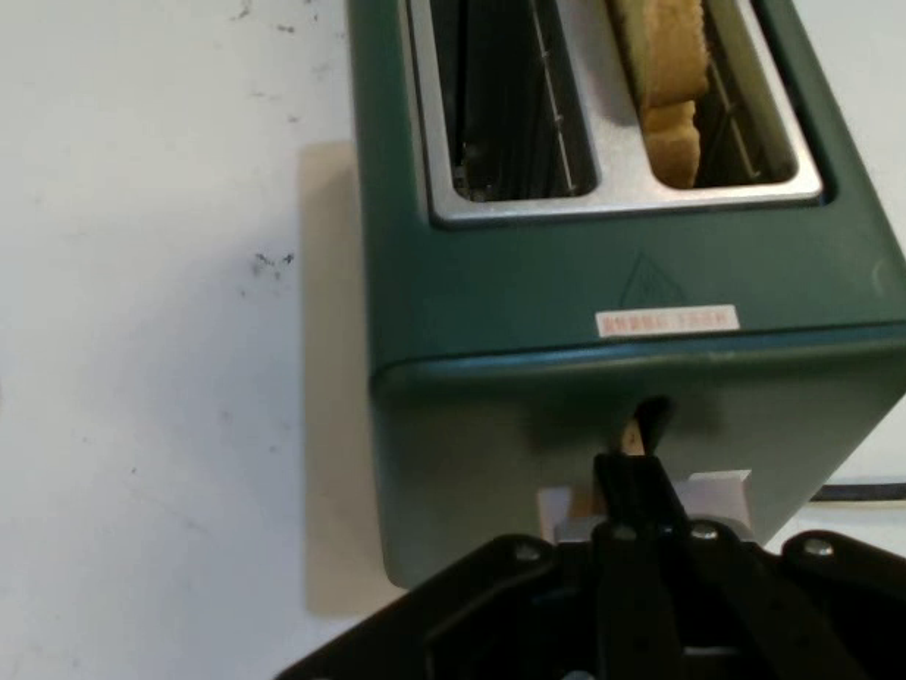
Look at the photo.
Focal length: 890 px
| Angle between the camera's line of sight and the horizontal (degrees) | 59 |
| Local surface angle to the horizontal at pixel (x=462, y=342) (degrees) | 8 |
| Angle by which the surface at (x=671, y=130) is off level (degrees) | 55 |
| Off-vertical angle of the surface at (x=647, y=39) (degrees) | 5 |
